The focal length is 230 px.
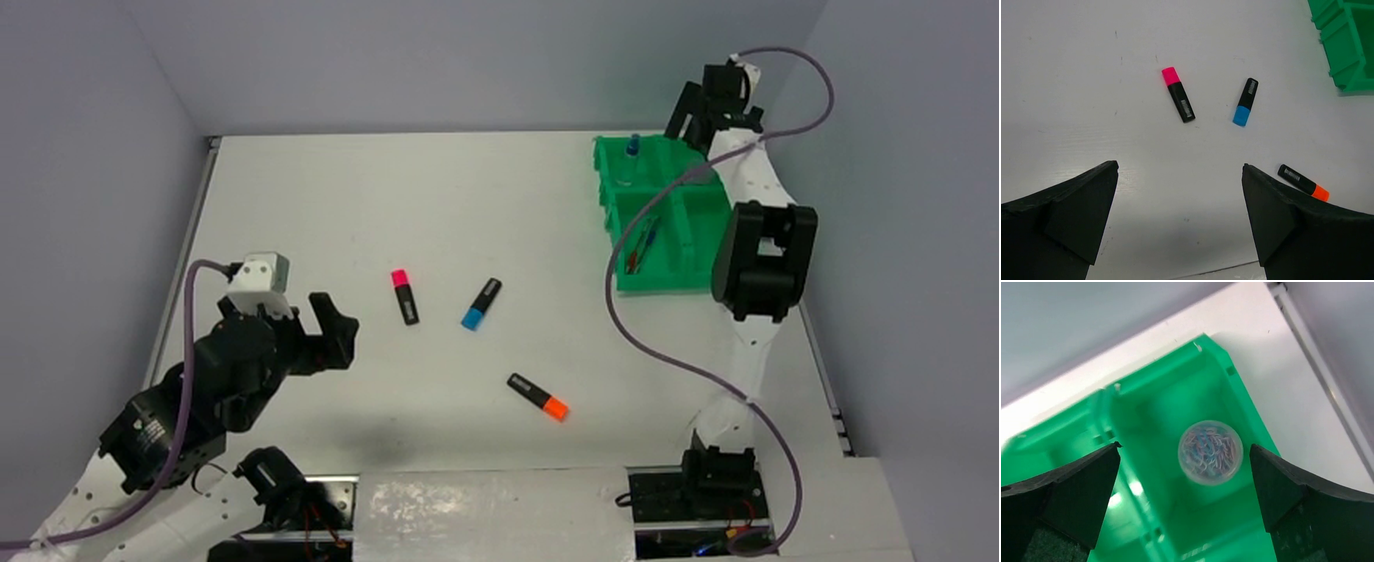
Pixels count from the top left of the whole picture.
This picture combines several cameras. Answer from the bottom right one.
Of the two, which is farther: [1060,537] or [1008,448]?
[1008,448]

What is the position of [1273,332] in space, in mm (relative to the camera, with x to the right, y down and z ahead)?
(91, -99, 257)

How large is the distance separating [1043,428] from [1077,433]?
1.38 inches

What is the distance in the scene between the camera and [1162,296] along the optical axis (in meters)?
0.245

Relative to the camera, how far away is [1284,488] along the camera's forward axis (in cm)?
9.2

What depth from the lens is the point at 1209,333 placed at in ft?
0.853

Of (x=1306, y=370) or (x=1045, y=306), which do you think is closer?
(x=1045, y=306)

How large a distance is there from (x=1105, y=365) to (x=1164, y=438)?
0.110 meters

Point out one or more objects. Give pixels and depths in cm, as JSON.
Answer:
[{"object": "round tub", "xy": [1210, 452], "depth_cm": 21.1}]

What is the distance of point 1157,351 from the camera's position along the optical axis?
26.3cm

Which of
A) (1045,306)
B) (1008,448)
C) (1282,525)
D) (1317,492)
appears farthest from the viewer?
(1008,448)

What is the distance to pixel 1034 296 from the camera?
6.71 inches

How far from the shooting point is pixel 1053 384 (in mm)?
272

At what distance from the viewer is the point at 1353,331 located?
0.230 m

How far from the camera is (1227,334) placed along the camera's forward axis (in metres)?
0.259

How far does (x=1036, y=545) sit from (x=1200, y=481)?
5.87 inches

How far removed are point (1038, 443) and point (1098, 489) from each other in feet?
0.519

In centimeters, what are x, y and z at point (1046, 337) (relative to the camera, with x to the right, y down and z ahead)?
(-14.0, -8.0, 21.6)
